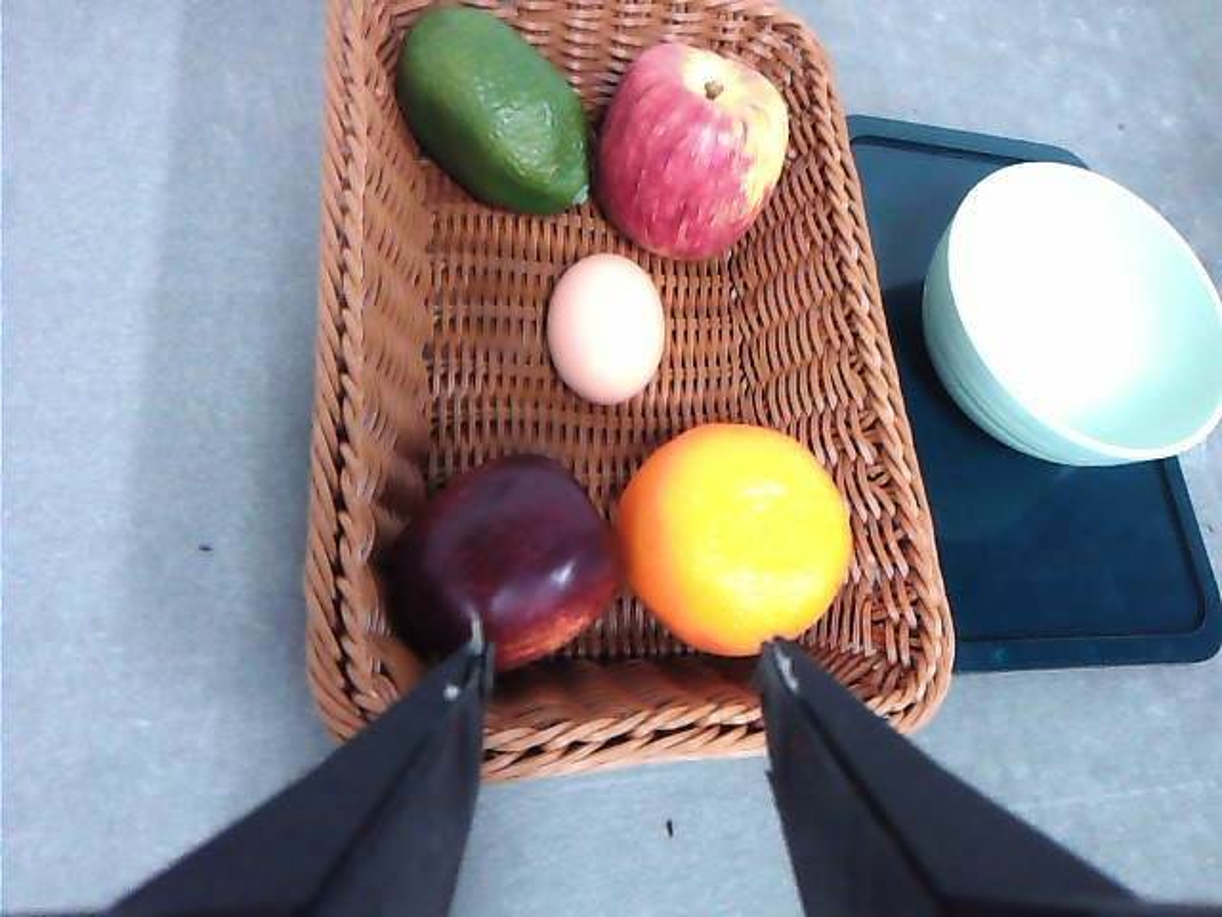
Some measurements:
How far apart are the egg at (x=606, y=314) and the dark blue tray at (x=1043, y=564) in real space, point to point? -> 22.5cm
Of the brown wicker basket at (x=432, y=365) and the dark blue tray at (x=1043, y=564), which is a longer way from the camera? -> the dark blue tray
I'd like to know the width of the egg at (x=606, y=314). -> 4.2cm
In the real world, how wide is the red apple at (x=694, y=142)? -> 6.7cm
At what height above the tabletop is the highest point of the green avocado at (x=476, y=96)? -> 6.7cm
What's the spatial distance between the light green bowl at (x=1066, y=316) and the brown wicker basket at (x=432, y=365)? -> 29.7cm
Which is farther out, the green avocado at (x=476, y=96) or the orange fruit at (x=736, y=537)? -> the green avocado
